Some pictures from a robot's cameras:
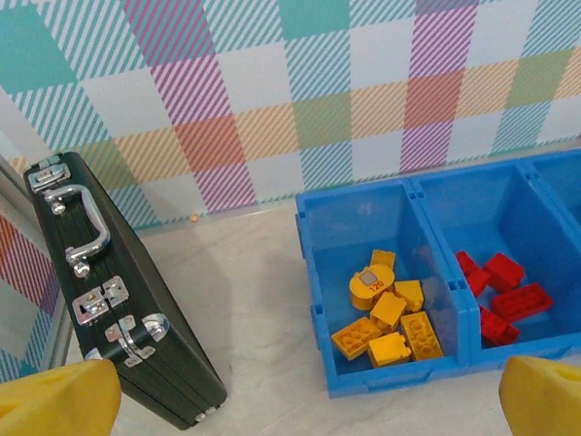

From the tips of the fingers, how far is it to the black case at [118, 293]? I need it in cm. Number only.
26.2
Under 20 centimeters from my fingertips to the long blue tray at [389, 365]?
No.
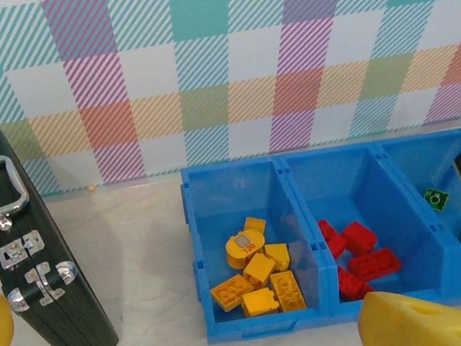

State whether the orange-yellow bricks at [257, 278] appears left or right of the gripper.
right
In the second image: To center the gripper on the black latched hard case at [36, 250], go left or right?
left
